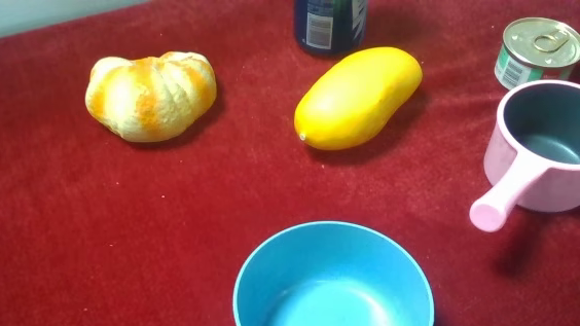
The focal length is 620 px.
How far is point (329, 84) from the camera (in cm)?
45.9
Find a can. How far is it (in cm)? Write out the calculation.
Pixel: (329, 26)
Edge pixels: (294, 27), (364, 27)
Span in pixels = 364 - 294 = 70 px
Actual span ≈ 6.1 cm
Distance from the camera = focal length · actual span / span in pixels = 620 · 6.1 / 70 = 54.0 cm
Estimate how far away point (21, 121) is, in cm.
51.7
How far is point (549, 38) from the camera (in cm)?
51.6
